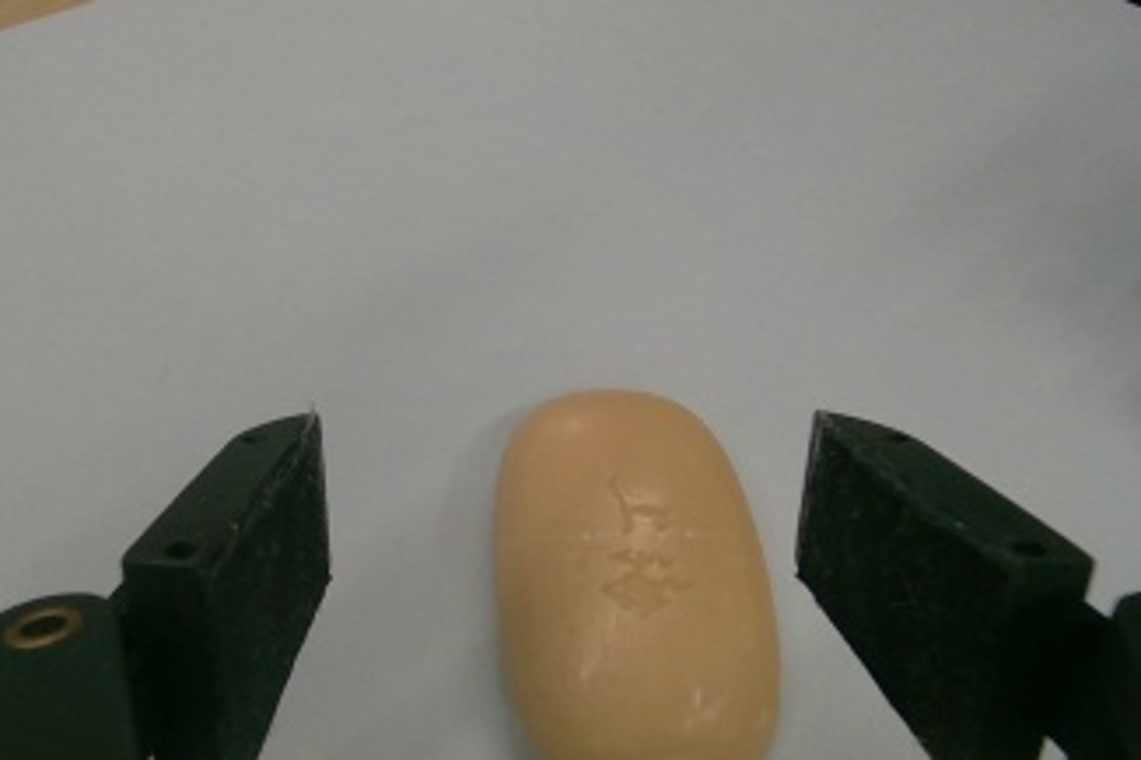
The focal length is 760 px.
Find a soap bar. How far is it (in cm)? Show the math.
Position in the image: (638, 639)
Opposite edges: (497, 608), (769, 591)
Size in pixels = √((769 - 497)² + (608 - 591)²) = 273 px
Physical size ≈ 5.6 cm
Distance = focal length · physical size / size in pixels = 760 · 5.6 / 273 = 15.6 cm
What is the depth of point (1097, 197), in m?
0.255
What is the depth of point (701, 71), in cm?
29.0
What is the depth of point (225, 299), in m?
0.221
